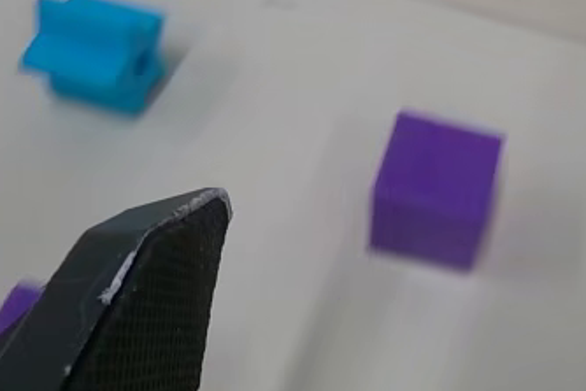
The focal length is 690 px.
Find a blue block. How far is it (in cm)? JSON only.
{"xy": [93, 46], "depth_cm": 20.2}
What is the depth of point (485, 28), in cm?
24.1
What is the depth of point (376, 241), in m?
0.181
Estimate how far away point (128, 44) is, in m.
0.201
